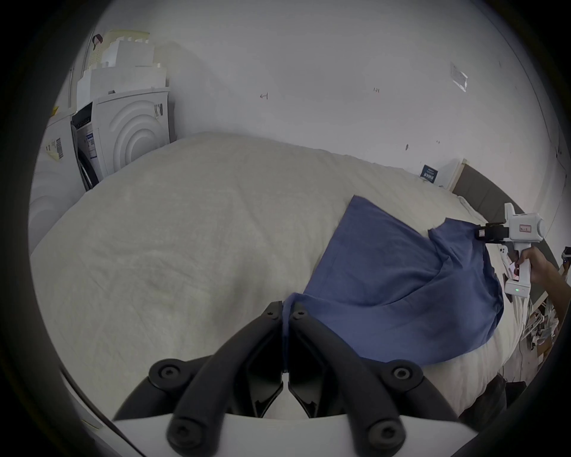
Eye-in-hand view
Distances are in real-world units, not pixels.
Input: Please determine how far apart the point at (x=156, y=171) and the point at (x=363, y=172) are.
Output: About 0.78 m.
Input: Please tell me the depth of the point at (x=224, y=146) as seen from the camera.
Output: About 0.64 m.
Input: At what distance from the camera does the point at (x=346, y=335) appear?
Output: About 0.17 m.
Input: Which one is deeper in the image, the point at (x=285, y=182) or the point at (x=305, y=84)?
Output: The point at (x=305, y=84).
Input: What is the depth separation between the point at (x=388, y=327) and the point at (x=156, y=171), the farther of the two?
Output: About 0.23 m.
Input: At what distance from the camera does the point at (x=363, y=172) appear?
Output: About 0.66 m.
Input: How long would a straight line from the point at (x=224, y=146) to the point at (x=285, y=182) be?
Output: About 0.41 m.
